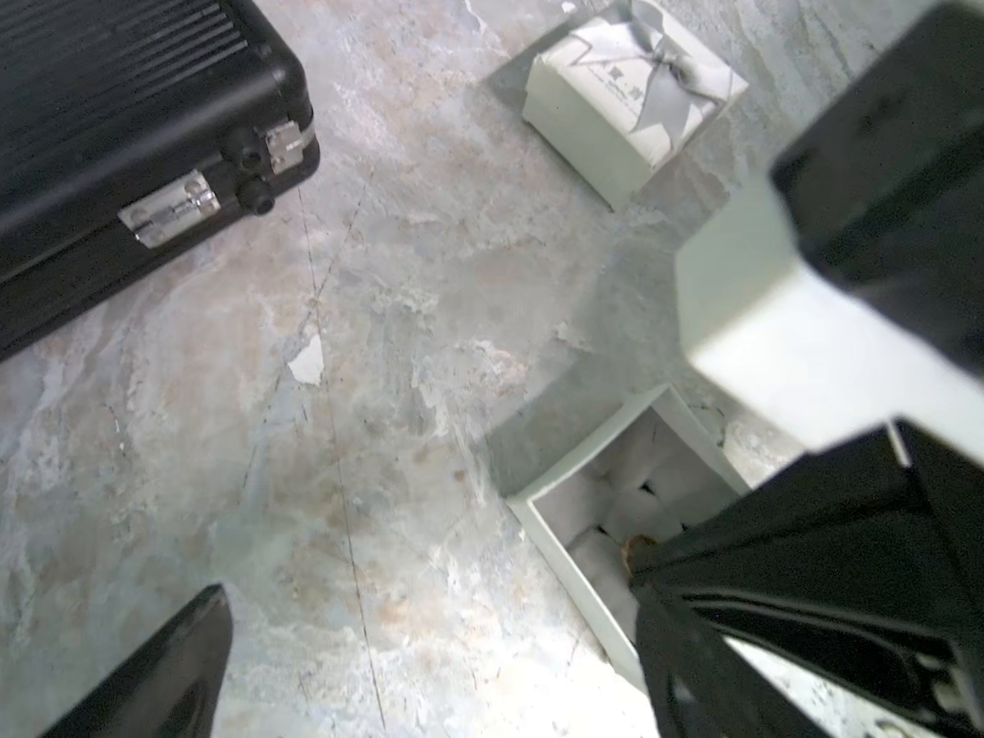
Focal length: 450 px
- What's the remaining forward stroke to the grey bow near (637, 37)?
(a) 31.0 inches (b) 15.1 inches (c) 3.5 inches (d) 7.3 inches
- d
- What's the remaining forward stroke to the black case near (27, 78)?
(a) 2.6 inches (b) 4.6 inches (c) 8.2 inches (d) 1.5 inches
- b
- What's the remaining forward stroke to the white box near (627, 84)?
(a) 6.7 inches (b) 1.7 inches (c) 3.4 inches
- a
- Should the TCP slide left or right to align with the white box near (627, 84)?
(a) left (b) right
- b
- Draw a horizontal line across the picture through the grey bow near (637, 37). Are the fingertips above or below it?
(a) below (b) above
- a
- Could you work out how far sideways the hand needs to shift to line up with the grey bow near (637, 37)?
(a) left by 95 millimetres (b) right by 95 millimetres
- b
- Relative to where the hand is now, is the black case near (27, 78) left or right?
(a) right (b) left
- b
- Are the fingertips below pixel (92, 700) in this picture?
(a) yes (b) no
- b
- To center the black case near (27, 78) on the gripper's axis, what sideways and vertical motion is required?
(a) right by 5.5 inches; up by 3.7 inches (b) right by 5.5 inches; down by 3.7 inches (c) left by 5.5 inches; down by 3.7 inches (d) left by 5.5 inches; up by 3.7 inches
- d
